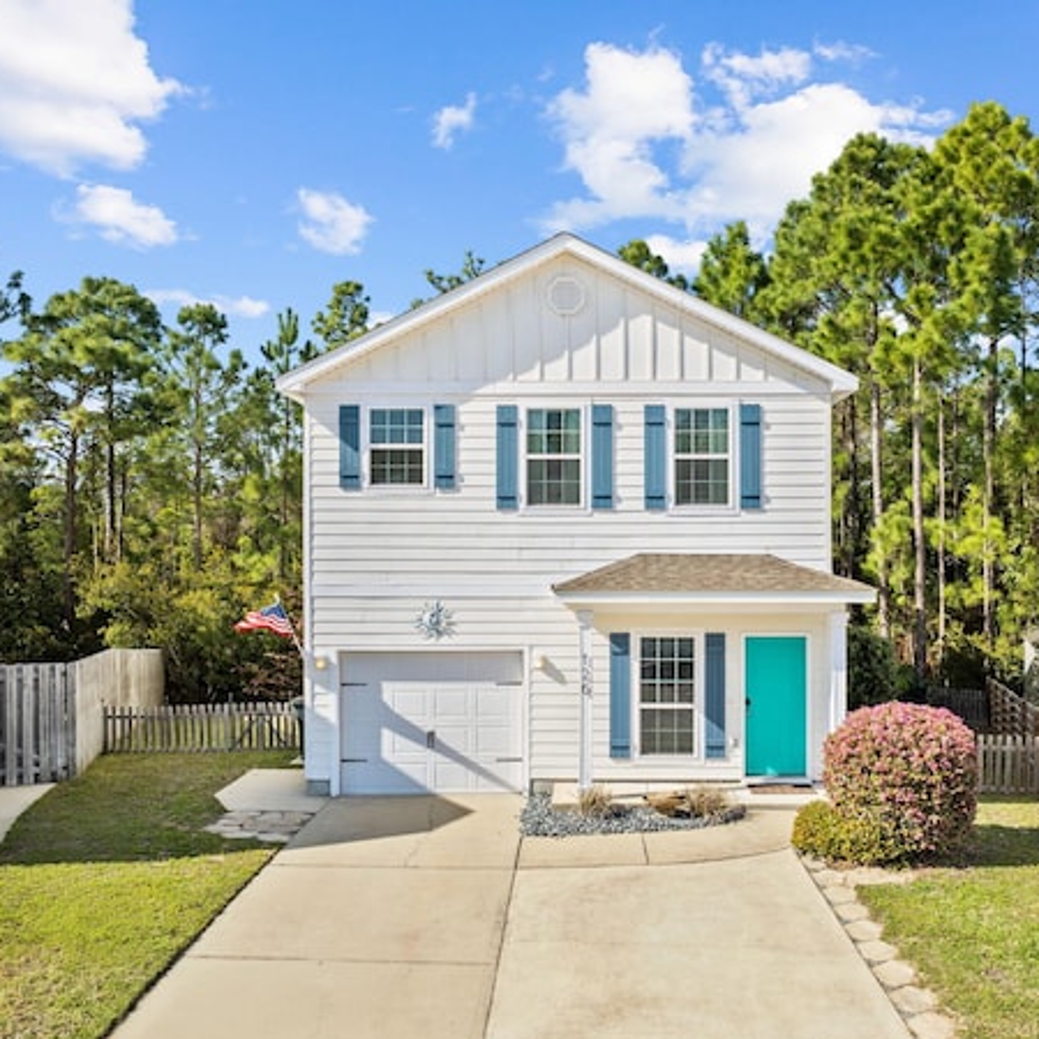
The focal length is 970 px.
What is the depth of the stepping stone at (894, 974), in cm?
788.1
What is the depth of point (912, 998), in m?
7.38
